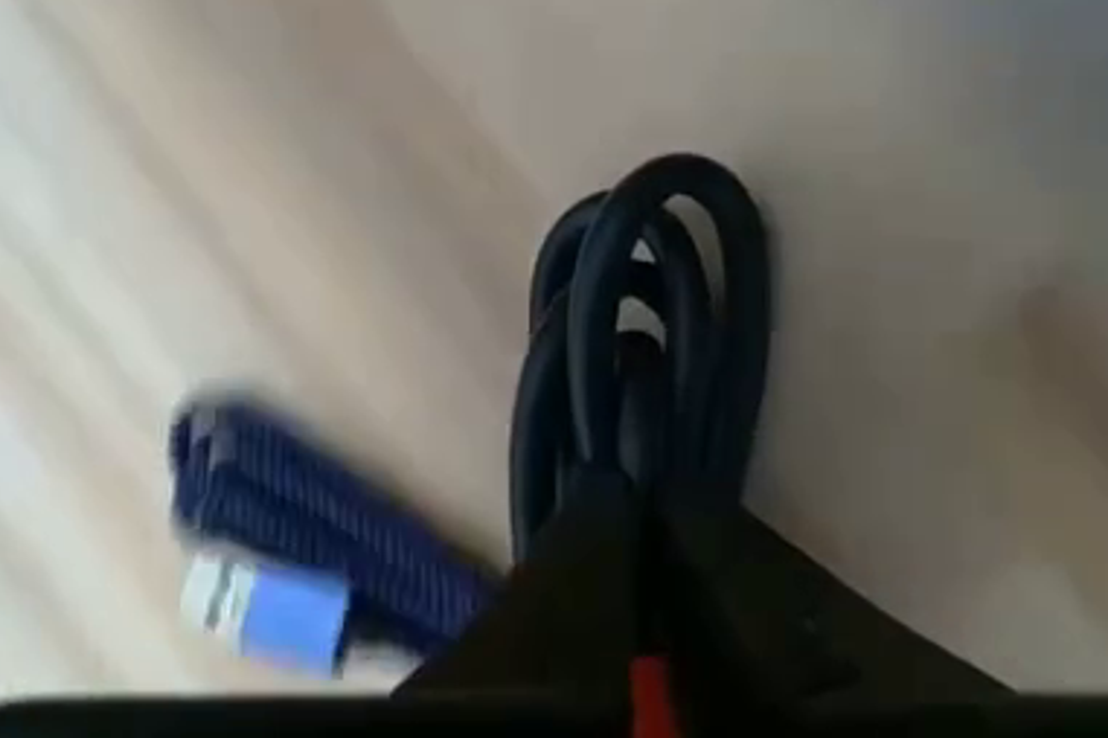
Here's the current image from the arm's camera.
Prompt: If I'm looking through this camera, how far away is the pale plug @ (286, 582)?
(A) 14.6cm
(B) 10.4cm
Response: (A)

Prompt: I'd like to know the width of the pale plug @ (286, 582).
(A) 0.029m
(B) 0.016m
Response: (B)

